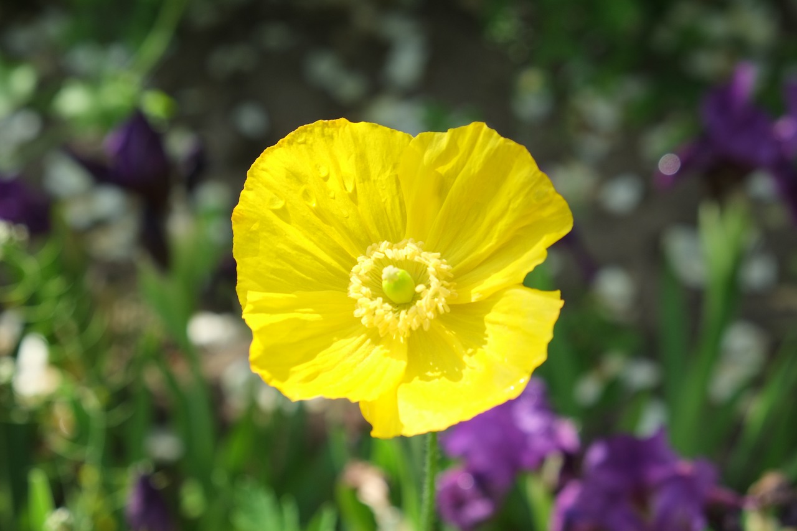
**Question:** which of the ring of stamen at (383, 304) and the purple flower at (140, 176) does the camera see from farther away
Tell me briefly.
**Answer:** The purple flower, by depth.

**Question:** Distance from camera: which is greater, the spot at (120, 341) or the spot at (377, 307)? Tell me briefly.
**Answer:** The spot at (120, 341).

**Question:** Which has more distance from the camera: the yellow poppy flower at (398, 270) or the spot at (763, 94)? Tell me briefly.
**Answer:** the spot at (763, 94)

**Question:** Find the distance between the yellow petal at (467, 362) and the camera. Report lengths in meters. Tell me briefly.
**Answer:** Around 0.261 m.

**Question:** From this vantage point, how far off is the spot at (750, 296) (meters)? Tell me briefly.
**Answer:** 0.579 m or so.

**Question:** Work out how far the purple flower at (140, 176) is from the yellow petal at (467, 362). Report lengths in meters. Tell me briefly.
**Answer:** roughly 0.187 m

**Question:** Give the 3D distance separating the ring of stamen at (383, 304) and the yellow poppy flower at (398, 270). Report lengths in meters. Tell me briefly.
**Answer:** Somewhere around 0.008 m.

